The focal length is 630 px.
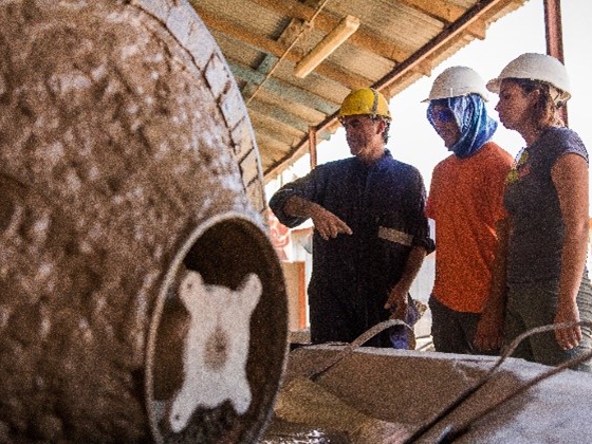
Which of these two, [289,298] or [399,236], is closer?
[289,298]

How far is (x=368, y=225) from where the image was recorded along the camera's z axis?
115 inches

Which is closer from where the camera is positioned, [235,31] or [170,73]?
[170,73]

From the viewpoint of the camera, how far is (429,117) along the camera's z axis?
301cm

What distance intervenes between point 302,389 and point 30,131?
1.32 m

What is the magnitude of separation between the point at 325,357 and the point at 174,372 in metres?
1.24

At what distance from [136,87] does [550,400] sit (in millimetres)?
1003

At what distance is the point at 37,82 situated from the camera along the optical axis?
2.85 feet

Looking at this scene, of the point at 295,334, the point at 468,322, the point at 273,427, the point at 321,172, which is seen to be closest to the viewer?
the point at 273,427

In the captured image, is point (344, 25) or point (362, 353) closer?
point (362, 353)

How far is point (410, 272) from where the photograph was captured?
2.86 metres

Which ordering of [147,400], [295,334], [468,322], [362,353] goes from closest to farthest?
[147,400] < [362,353] < [468,322] < [295,334]

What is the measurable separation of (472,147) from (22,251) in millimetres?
2292

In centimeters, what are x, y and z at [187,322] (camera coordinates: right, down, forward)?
(-16, 15, 93)

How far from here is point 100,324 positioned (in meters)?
0.83

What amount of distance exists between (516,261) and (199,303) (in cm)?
158

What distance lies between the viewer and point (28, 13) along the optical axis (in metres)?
0.90

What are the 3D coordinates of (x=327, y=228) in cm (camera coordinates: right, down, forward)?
(13, 3, 273)

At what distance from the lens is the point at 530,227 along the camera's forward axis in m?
2.20

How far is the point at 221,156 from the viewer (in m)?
1.06

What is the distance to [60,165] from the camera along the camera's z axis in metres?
0.85

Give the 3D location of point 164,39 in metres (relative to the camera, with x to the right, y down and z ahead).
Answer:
(-0.22, -0.31, 1.07)

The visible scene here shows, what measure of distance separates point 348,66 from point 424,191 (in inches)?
184
